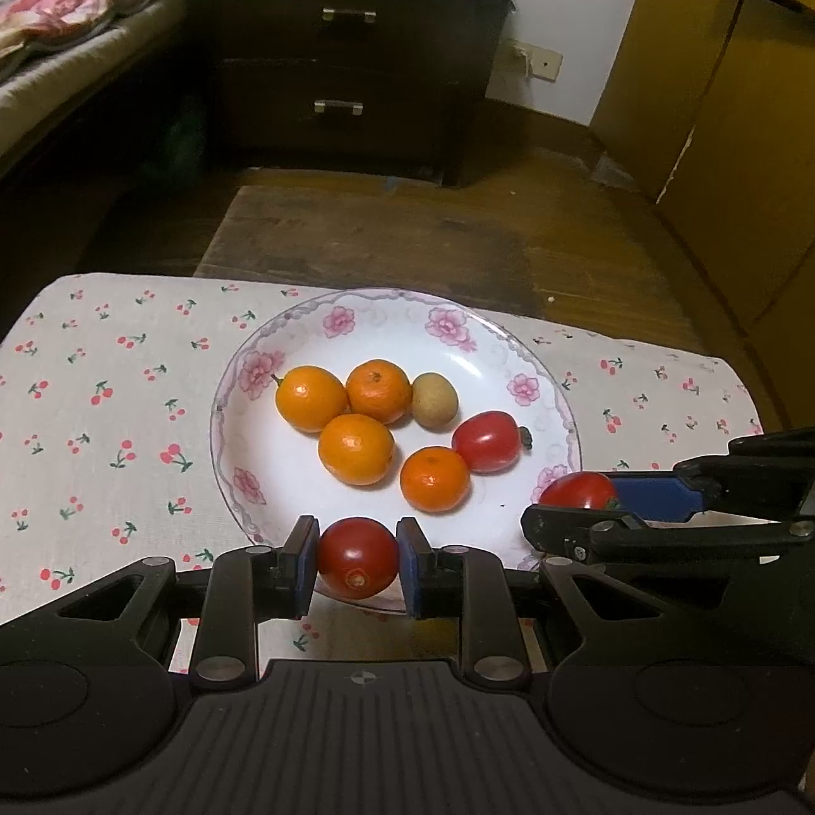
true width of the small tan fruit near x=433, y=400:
0.025 m
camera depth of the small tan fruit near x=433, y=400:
0.242 m
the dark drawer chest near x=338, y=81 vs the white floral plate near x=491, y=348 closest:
The white floral plate
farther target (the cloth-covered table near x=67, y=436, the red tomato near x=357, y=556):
The cloth-covered table
